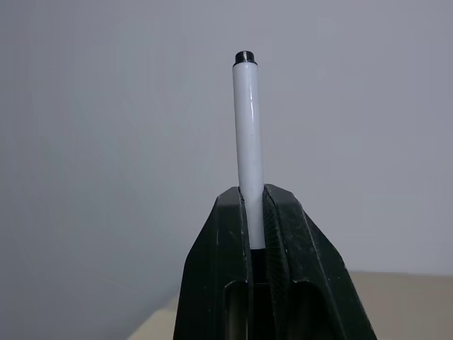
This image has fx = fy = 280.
What would a ruler say the white marker is, lengthwise?
=> 0.066m.
Looking at this photo, what's the depth of the white marker?
=> 0.095m.
